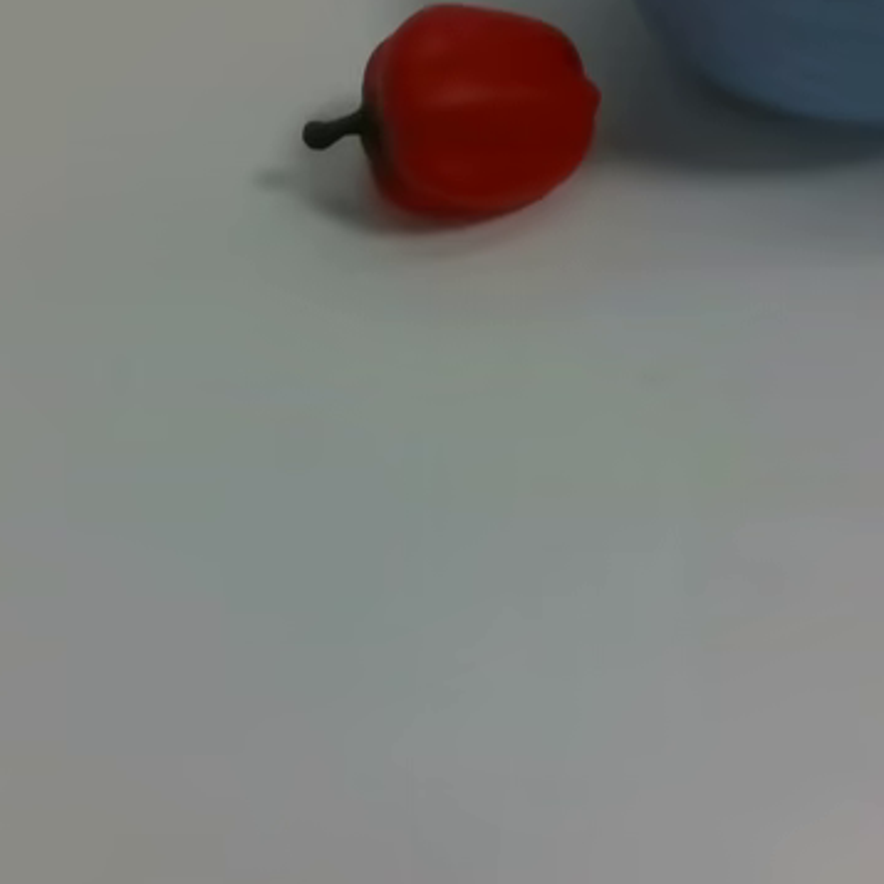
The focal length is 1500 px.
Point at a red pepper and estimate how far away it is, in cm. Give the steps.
Location: (479, 100)
Opposite edges: (391, 201), (553, 27)
Apparent span = sqrt((553 - 391)^2 + (201 - 27)^2) = 238 px
True span: about 7.8 cm
Distance = focal length * true span / apparent span = 1500 * 7.8 / 238 = 49.2 cm
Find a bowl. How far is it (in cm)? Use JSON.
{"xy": [806, 38], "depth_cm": 45.2}
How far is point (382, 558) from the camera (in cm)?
42.3
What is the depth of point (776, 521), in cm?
43.2
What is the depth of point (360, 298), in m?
0.488
